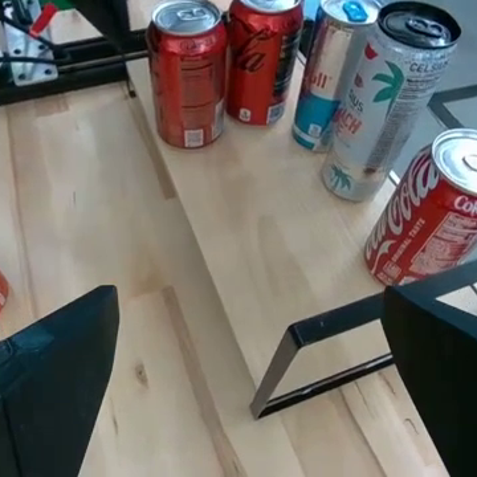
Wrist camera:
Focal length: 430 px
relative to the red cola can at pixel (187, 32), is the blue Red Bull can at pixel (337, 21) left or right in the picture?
right
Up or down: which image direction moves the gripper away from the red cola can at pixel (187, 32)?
down
